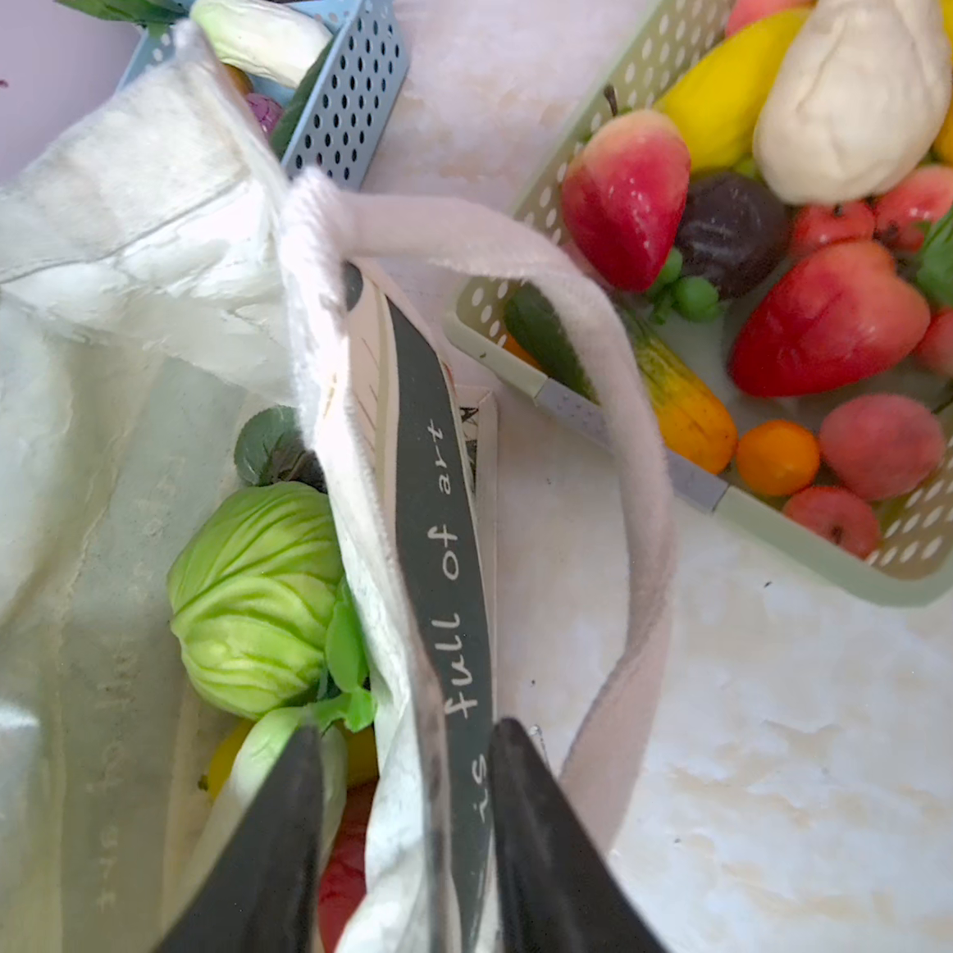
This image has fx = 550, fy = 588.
Question: With the gripper at the image centre, which of its sides is less likely to bump the green cabbage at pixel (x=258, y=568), left or right?
Answer: Right.

Question: In the camera view, which side of the green cabbage, left or right, faces toward the gripper?
Answer: Right.

Question: Which side should I shove the bag at pixel (x=100, y=308) from, left or right, so it slides out of the frame across the more distant side edge?
Answer: Left.

Question: Placing a thin print of this photo face up on a lightbox and looking down, which side would the bag at pixel (x=100, y=308) appear on: left or right?
Answer: Left.

